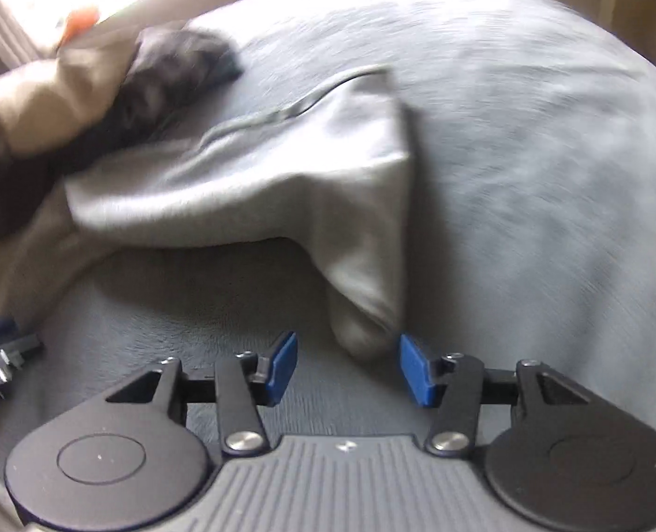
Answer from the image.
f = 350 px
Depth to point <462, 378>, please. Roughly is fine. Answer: It's about 0.09 m away.
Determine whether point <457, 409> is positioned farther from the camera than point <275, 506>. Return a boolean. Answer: True
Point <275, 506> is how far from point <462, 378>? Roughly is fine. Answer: ~0.06 m
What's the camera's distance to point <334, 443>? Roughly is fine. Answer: It's 0.06 m away.
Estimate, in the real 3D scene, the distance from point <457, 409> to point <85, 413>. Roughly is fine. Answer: Around 0.09 m.
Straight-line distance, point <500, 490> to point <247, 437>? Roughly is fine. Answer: roughly 0.05 m
